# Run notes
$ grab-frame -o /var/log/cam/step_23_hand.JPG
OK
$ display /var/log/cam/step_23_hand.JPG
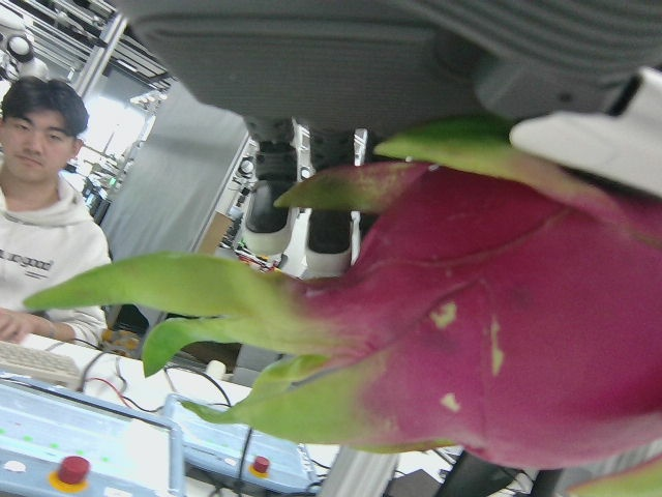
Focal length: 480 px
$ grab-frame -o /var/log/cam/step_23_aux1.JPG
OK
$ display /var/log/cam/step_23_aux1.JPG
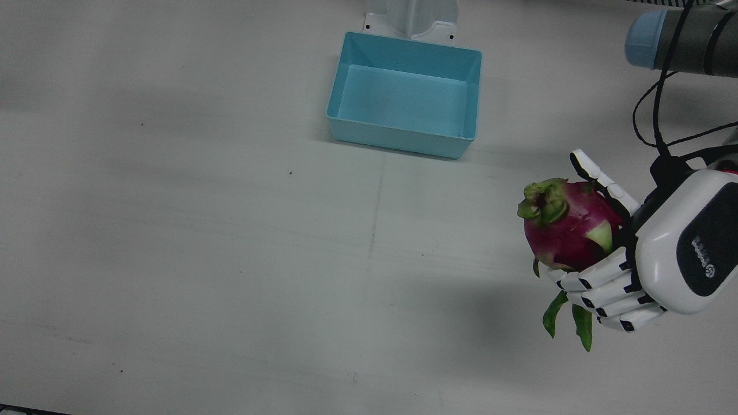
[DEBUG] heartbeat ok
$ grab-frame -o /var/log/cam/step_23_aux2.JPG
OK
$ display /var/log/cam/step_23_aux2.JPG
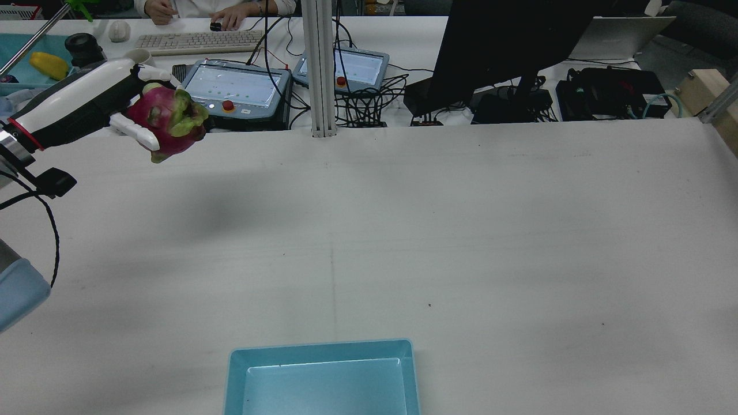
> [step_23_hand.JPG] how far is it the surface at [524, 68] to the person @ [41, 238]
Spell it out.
one hundred twenty-one centimetres
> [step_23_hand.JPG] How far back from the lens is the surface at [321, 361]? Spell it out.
twelve centimetres
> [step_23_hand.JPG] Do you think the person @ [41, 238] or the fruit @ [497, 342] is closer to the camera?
the fruit
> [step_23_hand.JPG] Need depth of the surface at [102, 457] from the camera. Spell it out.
fifty-five centimetres
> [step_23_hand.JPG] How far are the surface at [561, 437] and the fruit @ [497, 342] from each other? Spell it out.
two centimetres
